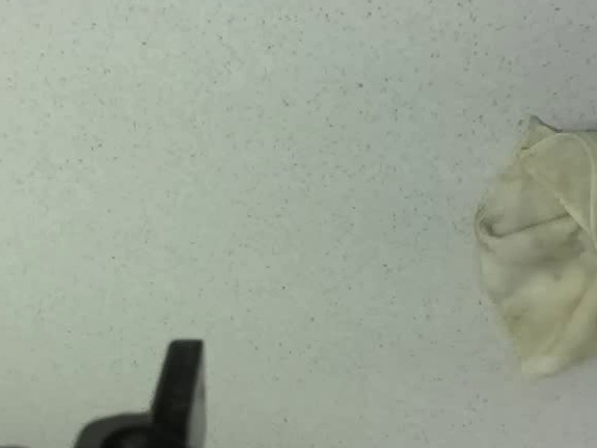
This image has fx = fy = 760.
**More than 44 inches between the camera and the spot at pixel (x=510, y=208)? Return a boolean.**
False

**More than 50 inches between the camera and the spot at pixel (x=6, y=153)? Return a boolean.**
False

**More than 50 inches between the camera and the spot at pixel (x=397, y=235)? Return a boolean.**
False

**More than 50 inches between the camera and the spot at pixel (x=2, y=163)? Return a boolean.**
False

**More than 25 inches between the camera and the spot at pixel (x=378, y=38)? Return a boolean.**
False

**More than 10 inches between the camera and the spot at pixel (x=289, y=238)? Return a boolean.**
True

